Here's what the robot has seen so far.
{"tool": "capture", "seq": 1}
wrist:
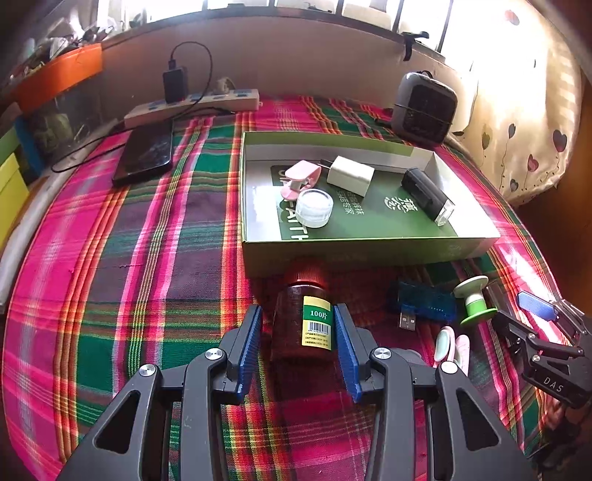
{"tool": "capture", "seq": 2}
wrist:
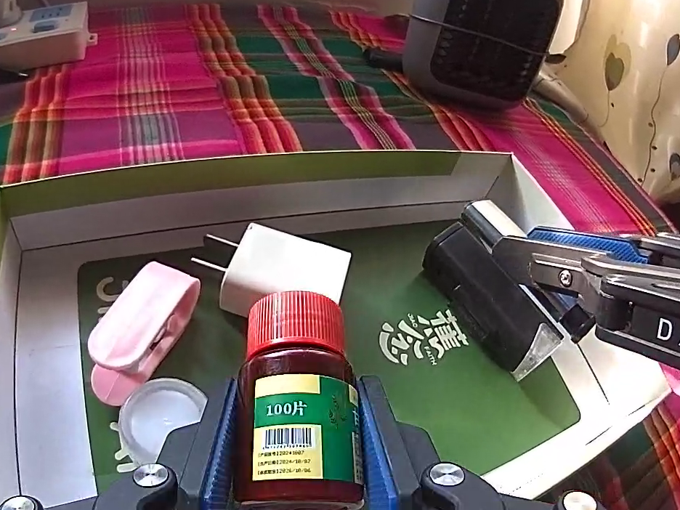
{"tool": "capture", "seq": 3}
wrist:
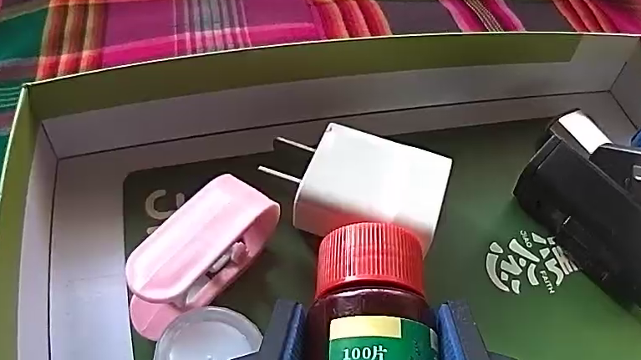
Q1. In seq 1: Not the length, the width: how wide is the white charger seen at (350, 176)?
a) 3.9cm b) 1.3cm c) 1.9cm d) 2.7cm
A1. a

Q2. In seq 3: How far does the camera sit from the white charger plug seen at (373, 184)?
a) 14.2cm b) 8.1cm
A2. a

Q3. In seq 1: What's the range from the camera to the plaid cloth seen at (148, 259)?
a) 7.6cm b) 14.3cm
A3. b

